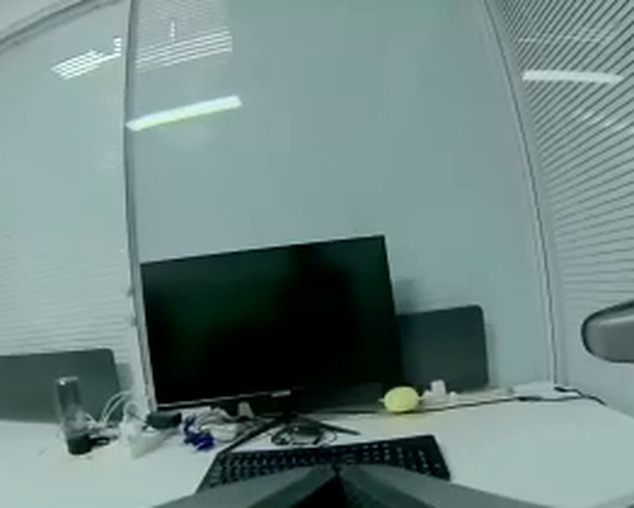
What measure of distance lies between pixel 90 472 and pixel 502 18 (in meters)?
1.78

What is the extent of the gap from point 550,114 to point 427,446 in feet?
3.11

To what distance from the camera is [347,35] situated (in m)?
1.14

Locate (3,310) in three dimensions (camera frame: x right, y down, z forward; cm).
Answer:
(-120.8, 19.4, 116.5)

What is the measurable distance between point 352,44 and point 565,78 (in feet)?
2.18

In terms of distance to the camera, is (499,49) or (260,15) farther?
(260,15)

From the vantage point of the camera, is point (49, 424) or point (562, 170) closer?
point (562, 170)

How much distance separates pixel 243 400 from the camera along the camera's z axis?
0.82 meters

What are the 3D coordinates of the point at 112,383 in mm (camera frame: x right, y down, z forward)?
(-647, 395, 1029)

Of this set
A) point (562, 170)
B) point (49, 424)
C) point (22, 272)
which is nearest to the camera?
point (562, 170)

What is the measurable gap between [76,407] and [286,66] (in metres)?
1.19

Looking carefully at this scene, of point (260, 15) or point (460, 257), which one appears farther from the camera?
point (260, 15)

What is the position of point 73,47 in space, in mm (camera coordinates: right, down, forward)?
(-1001, -863, 1273)

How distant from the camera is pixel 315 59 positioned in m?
1.14

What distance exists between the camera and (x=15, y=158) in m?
1.24

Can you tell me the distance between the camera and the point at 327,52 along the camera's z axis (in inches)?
44.72

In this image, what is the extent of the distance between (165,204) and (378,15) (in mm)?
950

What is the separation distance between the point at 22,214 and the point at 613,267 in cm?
188.8

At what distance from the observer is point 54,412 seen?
1038 mm

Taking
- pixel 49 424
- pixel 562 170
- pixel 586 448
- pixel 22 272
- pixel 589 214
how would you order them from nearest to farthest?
pixel 586 448 → pixel 589 214 → pixel 562 170 → pixel 49 424 → pixel 22 272

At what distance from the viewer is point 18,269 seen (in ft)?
3.86

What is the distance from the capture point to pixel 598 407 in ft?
2.16

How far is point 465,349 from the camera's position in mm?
930
